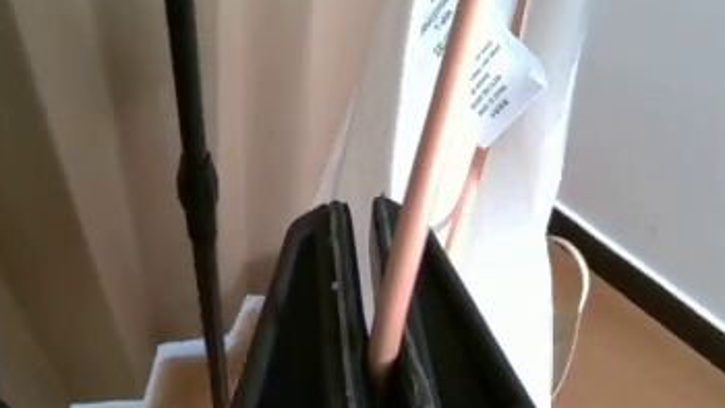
camera-to-spot at (112, 307) distance (inches): 39.0
3D dist the spot at (237, 40) to the spot at (264, 52) (inches): 1.9
depth order the spot at (653, 280) vs the spot at (96, 189) - farther: spot at (653, 280)
the spot at (237, 40) observed depth (inches): 31.8
the spot at (112, 307) → the spot at (156, 398) length (inches): 13.8
range to the spot at (88, 187) (inches): 32.2
range the spot at (653, 280) to the spot at (96, 189) (inches): 47.5
